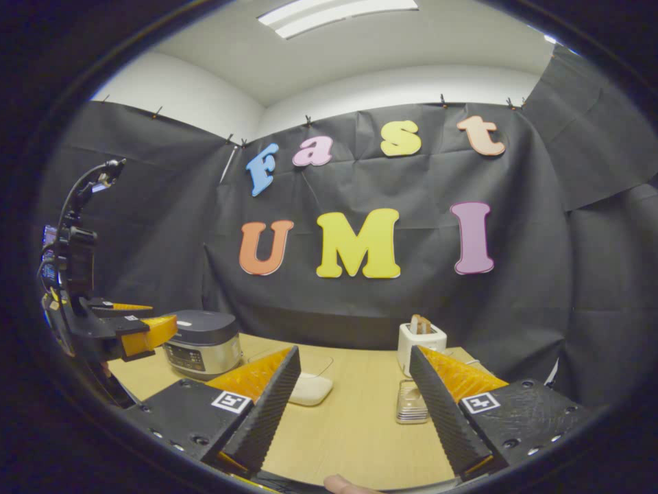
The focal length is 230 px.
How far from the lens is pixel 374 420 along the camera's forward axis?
0.337 m

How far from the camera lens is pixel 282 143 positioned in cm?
129.1

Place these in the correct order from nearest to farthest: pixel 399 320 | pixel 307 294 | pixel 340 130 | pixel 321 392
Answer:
pixel 321 392 < pixel 399 320 < pixel 307 294 < pixel 340 130

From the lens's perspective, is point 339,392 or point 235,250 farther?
point 235,250

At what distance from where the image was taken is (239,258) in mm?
1158

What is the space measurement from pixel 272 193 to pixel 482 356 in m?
1.337

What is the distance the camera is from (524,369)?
1.558 ft

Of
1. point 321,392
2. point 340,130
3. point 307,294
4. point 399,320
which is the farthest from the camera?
point 340,130

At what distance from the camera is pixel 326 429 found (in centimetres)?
30.6

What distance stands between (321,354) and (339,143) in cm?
115.0

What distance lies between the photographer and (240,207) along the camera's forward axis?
4.169 feet

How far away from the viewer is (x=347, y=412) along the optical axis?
378 mm

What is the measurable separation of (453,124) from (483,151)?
0.797 feet

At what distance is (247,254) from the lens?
1.140 metres

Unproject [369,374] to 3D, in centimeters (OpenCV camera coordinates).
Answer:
(12.0, 45.4, 60.1)

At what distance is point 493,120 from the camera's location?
712 millimetres

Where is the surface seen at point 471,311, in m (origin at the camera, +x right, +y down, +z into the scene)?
(0.534, 0.263, 0.691)

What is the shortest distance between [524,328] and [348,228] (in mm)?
856

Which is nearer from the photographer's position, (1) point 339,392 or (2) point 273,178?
(1) point 339,392

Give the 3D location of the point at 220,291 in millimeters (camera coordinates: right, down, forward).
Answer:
(-633, 274, 1172)

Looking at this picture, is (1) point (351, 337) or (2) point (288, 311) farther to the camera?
(2) point (288, 311)

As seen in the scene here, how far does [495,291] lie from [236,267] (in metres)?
1.217

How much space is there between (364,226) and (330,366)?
0.624 meters
